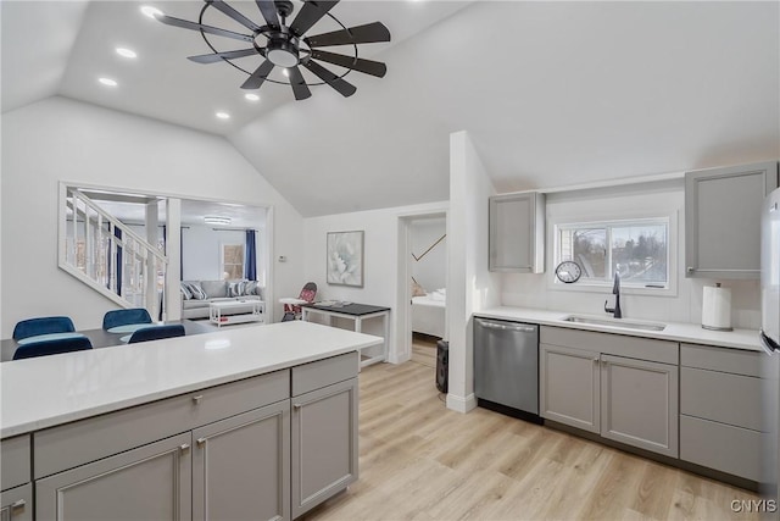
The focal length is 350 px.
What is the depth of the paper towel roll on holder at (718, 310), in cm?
255.9
